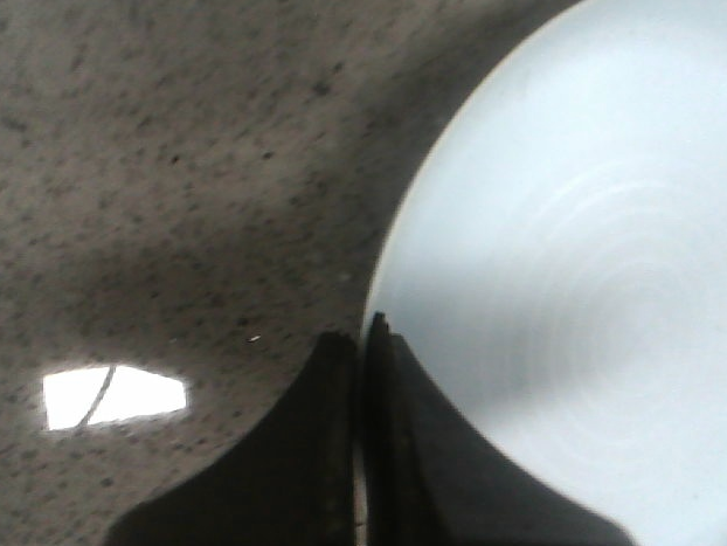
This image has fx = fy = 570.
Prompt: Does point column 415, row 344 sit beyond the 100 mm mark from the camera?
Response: Yes.

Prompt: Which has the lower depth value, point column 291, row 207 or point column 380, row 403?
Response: Point column 380, row 403.

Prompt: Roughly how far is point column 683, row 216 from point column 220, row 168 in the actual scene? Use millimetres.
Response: 135 mm.

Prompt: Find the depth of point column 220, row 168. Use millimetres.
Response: 164 mm.

